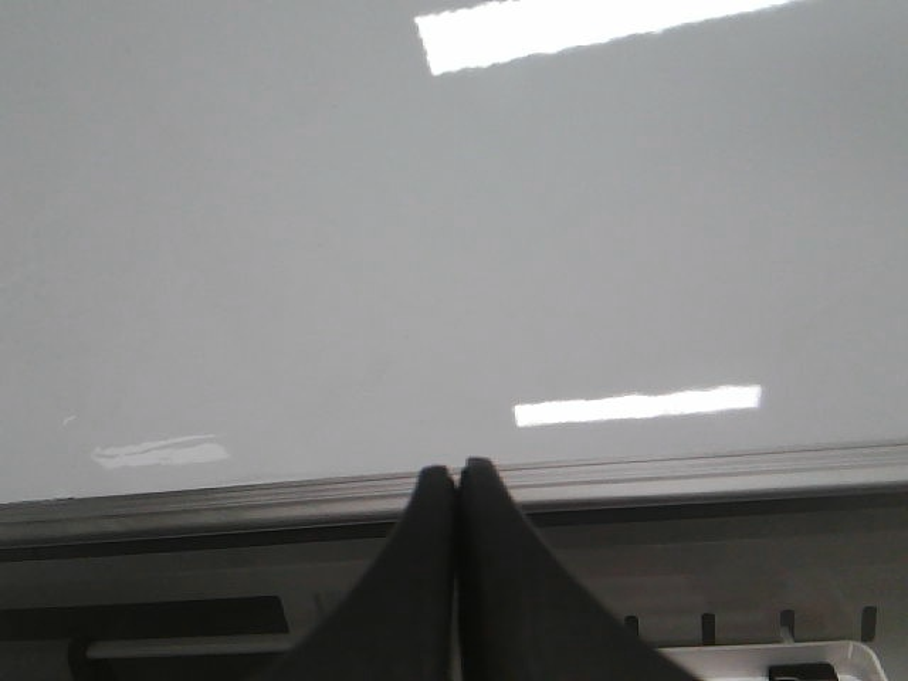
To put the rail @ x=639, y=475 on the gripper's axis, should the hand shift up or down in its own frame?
down

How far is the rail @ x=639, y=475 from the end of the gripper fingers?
8.2 inches

